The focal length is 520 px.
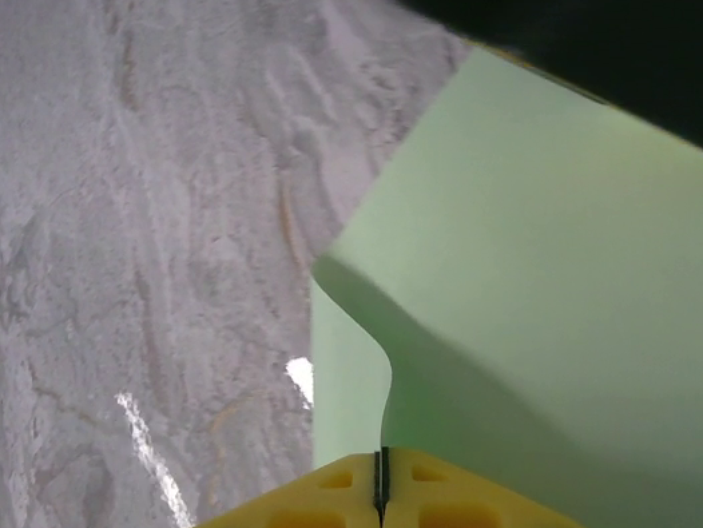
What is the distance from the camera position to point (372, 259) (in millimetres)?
124

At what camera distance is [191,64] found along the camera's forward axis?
17.4 cm

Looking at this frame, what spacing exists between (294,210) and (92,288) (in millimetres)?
85

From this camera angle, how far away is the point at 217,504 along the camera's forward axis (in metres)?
0.134

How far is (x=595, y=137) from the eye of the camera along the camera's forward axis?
0.102 metres

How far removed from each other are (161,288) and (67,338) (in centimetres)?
4.7

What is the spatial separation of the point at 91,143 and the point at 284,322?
115 mm

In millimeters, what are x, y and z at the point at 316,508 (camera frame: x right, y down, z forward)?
(-5, 33, 70)

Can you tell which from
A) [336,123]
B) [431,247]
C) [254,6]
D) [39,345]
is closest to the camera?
[431,247]

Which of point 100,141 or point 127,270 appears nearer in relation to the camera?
point 127,270

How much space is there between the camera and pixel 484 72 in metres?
0.118

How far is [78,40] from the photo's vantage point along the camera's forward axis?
21.4 centimetres

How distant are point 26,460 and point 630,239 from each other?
7.76 inches

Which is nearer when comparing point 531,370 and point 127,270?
point 531,370

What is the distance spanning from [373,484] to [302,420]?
0.052 metres

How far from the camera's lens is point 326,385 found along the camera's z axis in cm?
12.4

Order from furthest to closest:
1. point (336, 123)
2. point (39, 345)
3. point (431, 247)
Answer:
point (39, 345), point (336, 123), point (431, 247)

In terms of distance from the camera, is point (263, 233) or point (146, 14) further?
point (146, 14)

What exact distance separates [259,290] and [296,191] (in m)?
0.028

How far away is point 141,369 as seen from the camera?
0.158 m

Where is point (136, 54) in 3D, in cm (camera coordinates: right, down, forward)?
(-7.6, -7.5, 19.1)

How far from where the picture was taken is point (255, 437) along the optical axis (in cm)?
13.2

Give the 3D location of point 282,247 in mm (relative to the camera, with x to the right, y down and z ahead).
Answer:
(-18, -4, 139)
